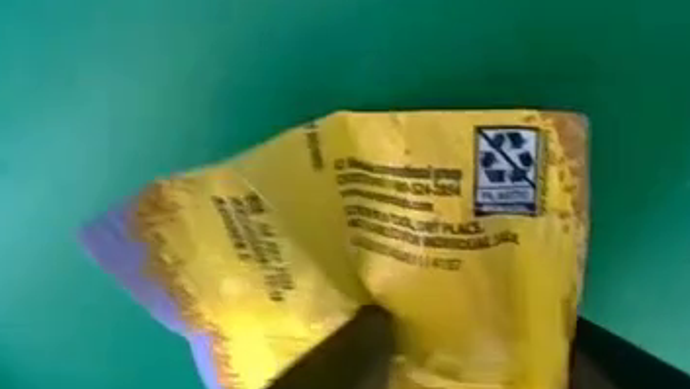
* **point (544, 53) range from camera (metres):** 0.082
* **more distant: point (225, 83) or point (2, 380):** point (2, 380)
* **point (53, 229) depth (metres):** 0.117
